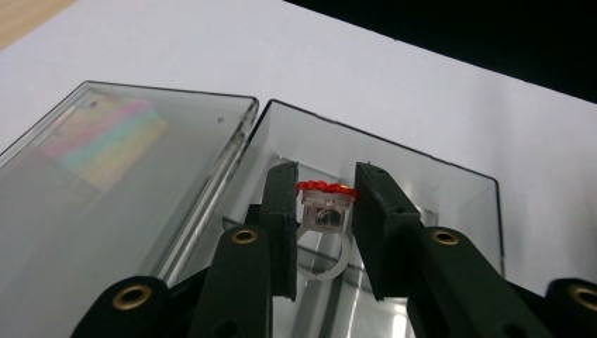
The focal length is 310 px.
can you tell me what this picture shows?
a black two-fingered gripper is holding a small clear ring with a red top over an open see-through plastic box on a white surface.

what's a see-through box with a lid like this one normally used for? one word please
storage

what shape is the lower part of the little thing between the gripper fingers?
it's a round loop, like a ring.

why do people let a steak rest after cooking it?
resting helps the meat hold on to its juices when you cut it.

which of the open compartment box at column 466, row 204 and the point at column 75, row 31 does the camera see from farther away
the point at column 75, row 31

